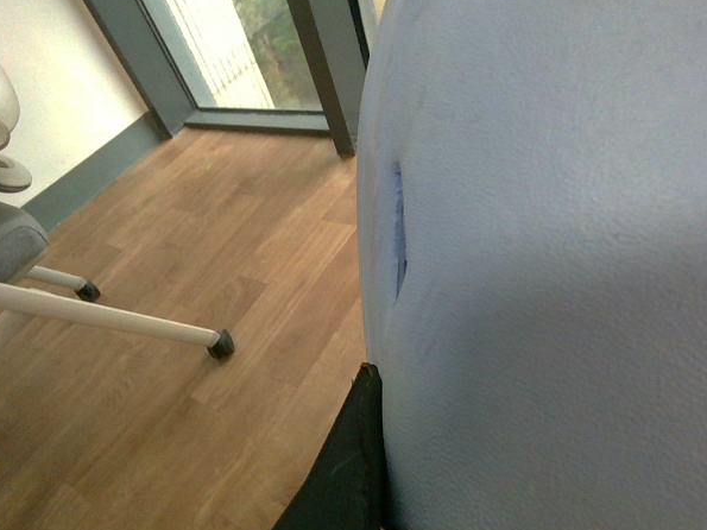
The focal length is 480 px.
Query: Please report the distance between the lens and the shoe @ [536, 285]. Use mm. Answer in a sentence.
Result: The camera is separated from the shoe @ [536, 285] by 58 mm.
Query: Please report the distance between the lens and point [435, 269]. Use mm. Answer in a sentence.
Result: The camera is separated from point [435, 269] by 66 mm.
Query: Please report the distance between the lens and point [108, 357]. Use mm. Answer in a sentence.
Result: The camera is separated from point [108, 357] by 1065 mm.
